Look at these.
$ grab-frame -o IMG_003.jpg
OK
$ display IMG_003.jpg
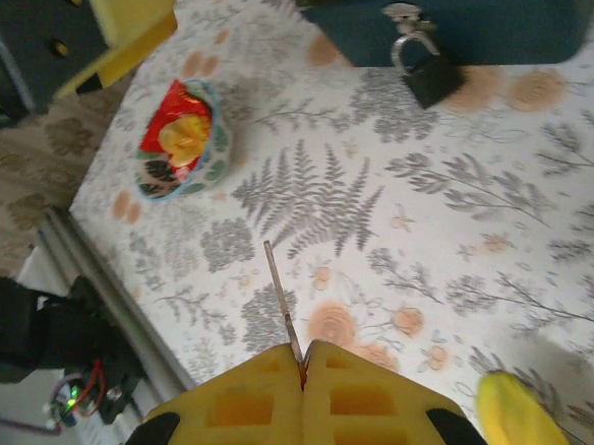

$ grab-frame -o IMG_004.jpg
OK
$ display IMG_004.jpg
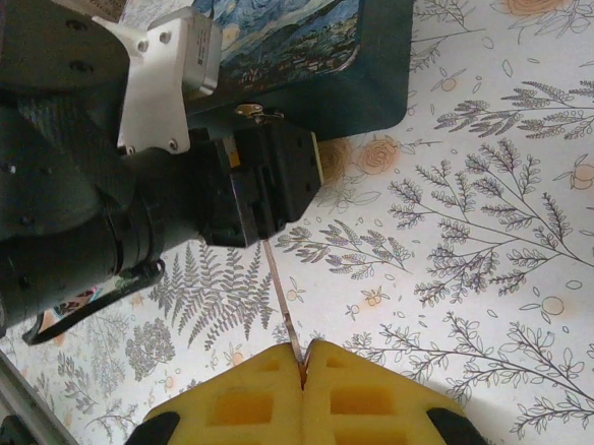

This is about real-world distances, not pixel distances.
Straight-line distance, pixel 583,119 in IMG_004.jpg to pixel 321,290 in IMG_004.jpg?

18 cm

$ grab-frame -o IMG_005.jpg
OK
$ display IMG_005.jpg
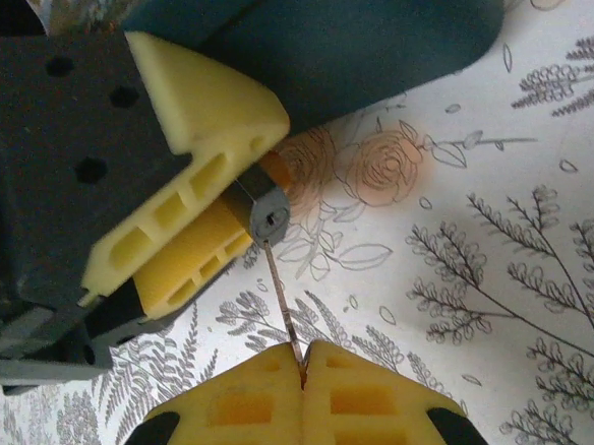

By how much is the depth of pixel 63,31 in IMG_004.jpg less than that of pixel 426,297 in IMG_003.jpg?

12 cm

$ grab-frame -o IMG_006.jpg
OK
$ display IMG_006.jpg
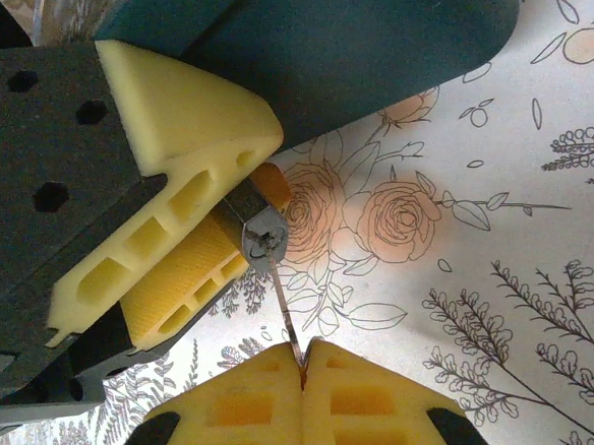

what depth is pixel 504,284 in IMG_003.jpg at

22 cm

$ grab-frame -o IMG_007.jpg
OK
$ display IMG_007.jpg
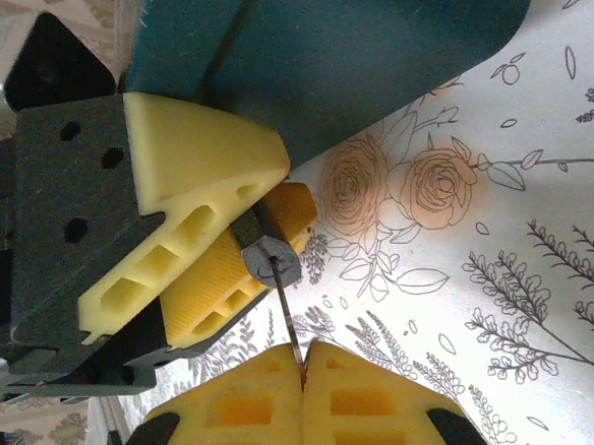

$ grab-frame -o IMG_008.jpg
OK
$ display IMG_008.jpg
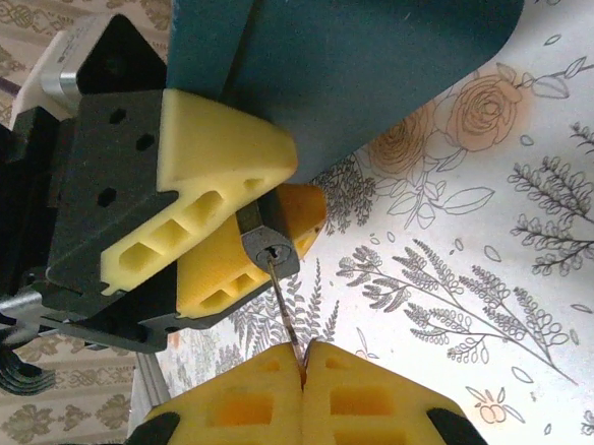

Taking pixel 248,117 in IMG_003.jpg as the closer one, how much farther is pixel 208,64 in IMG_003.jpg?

8 cm

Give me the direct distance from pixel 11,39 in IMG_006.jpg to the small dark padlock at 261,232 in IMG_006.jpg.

12 cm

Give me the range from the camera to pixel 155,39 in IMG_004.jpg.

21 cm

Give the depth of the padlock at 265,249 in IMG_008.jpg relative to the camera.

12 cm

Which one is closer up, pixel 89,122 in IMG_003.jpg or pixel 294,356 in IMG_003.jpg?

Pixel 294,356 in IMG_003.jpg

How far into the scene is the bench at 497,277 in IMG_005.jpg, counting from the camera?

11 cm

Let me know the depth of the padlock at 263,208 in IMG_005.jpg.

10 cm

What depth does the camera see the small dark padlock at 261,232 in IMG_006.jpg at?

9 cm

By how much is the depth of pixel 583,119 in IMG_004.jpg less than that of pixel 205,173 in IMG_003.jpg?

15 cm

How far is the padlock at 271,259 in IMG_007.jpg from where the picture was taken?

10 cm

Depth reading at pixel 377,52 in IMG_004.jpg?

23 cm

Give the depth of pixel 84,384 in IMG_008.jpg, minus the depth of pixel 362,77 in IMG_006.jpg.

58 cm

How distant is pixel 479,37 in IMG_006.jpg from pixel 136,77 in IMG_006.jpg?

8 cm

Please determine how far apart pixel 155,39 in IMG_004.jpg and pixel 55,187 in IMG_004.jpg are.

13 cm

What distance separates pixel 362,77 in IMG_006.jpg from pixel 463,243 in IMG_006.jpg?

5 cm

